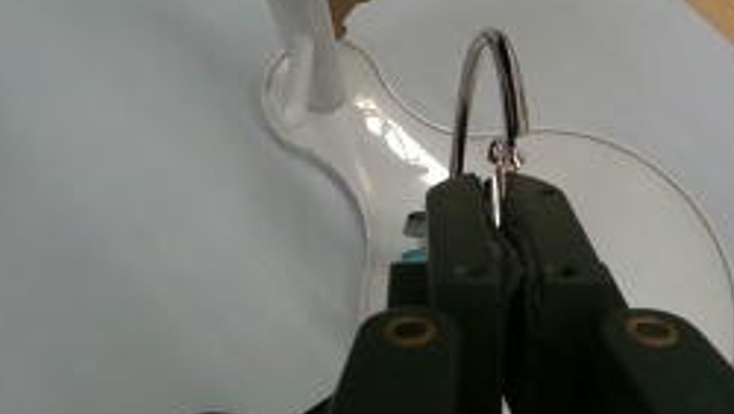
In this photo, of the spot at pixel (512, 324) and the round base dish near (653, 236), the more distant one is the round base dish near (653, 236).
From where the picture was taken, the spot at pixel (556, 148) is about 29.2 cm away.
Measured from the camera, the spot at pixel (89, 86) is 32.3 cm away.
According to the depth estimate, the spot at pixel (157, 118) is 31.7 cm from the camera.
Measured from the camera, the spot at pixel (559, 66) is 31.0 cm away.
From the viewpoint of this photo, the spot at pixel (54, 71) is 32.6 cm away.
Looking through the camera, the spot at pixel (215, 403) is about 28.8 cm away.
